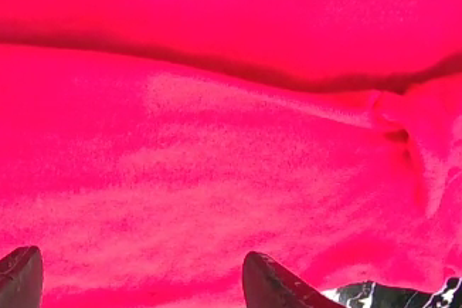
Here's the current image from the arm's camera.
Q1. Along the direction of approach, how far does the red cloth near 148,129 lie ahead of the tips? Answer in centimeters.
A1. 7 centimeters from the fingertips.

